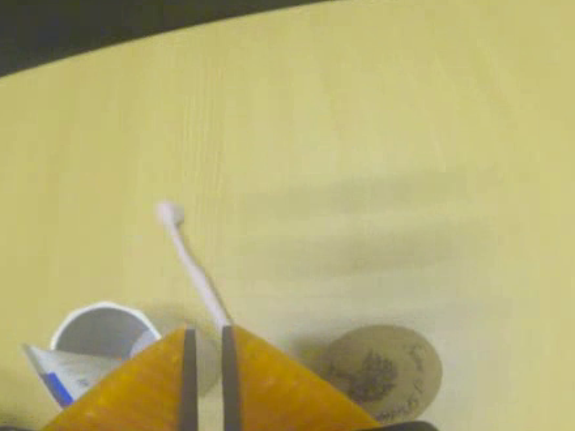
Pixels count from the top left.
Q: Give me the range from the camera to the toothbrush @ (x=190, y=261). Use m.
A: 0.290 metres
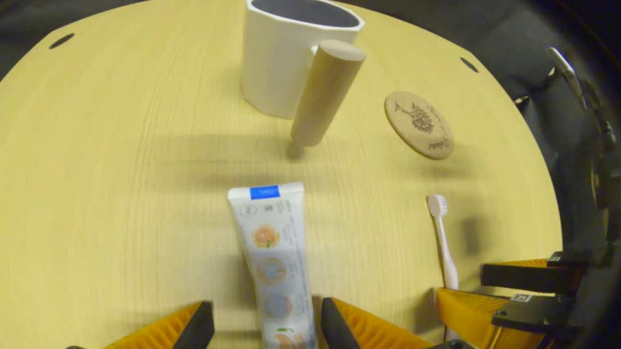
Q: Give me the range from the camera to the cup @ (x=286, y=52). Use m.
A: 0.130 metres
